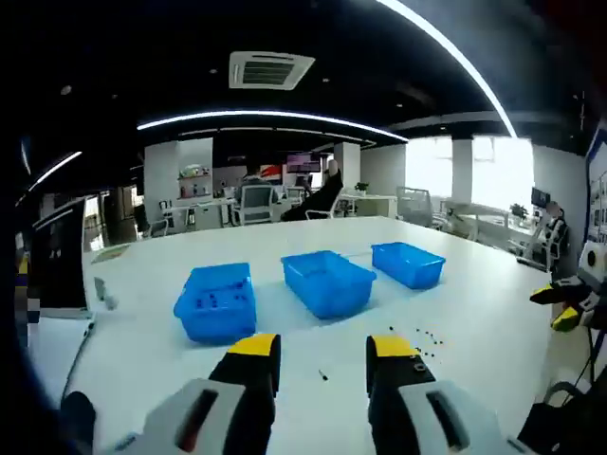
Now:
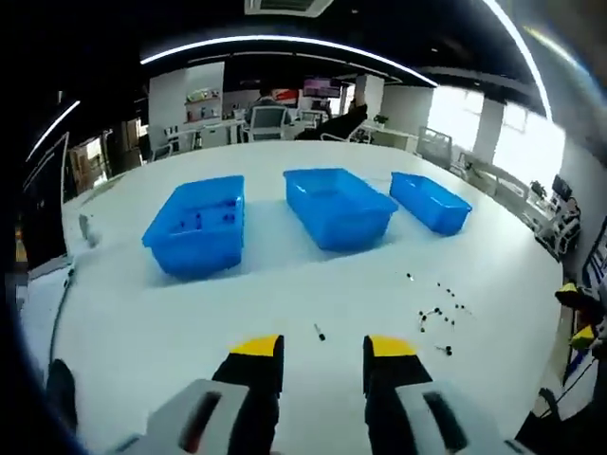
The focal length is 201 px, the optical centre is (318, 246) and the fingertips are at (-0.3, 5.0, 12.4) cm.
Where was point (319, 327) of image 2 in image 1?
[322, 372]
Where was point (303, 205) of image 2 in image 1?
[299, 284]
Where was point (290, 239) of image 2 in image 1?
[291, 311]
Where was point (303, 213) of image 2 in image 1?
[300, 290]
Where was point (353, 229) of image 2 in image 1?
[342, 300]
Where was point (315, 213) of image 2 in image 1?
[310, 290]
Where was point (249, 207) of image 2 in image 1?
[255, 288]
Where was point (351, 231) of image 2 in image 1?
[341, 302]
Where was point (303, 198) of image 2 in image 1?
[300, 279]
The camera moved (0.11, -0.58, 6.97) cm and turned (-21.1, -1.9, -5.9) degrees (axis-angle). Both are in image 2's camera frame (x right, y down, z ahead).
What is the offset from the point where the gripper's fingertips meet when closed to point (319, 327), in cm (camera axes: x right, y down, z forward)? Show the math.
Same point in image 1: (322, 372)
Lens distortion: too large to triangulate
Depth: about 16.9 cm
Right of the camera: about 0.1 cm
Down from the camera: about 7.2 cm
From the fingertips = (right, down, depth) - fingertips = (0.1, 7.2, 16.9) - (-0.3, 5.0, 12.4) = (0.4, 2.2, 4.5) cm
Between the fingers? no
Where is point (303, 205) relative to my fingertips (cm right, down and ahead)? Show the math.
Same point in image 1: (299, 284)
Lens distortion: small
Corrected for the turn = (299, 284) rotated by (21.1, 1.9, 5.9) degrees = (306, 207)
Disparity in x = 306 - 303 = 3 px, too small to triangulate
Depth: about 27.2 cm
Right of the camera: about -2.1 cm
Down from the camera: about -5.7 cm
From the fingertips = (right, down, depth) - fingertips = (-2.1, -5.7, 27.2) - (-0.3, 5.0, 12.4) = (-1.8, -10.7, 14.8) cm
Between the fingers? no
